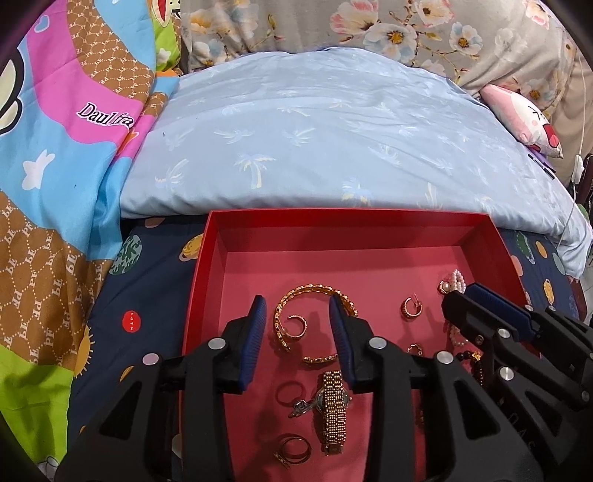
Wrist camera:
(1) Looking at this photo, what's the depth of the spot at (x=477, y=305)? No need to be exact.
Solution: 9 cm.
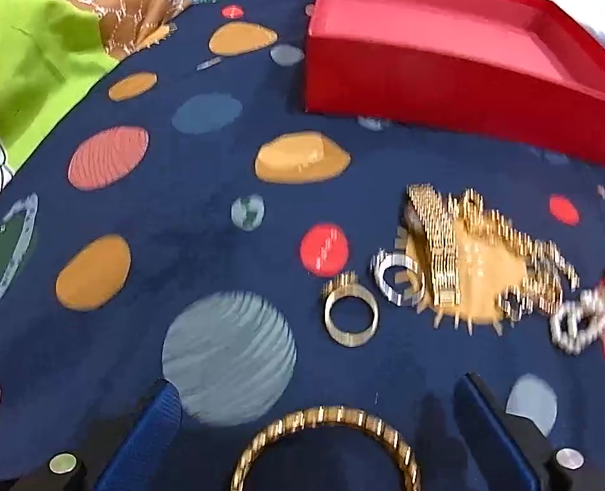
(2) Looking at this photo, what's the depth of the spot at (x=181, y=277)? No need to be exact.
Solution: 15 cm.
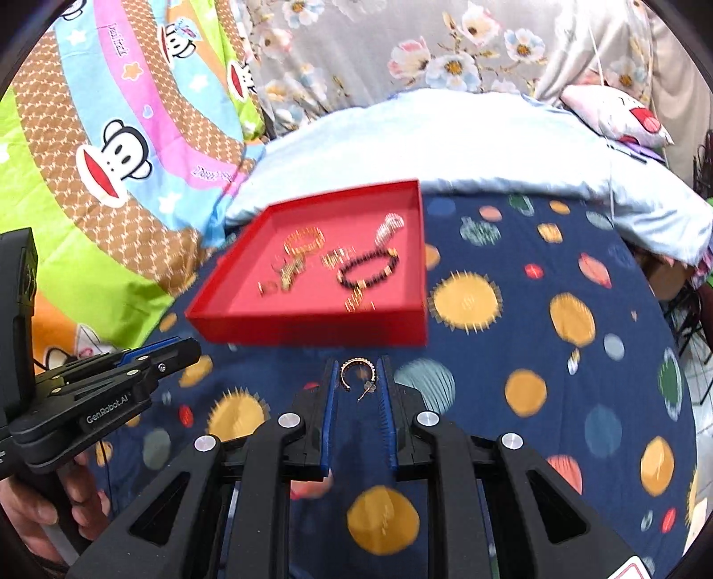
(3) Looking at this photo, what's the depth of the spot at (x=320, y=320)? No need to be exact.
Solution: 21 cm.
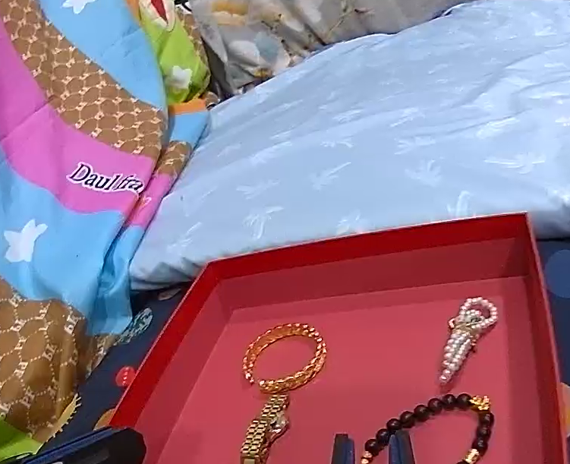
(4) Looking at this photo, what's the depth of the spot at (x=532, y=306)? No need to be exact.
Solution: 25 cm.
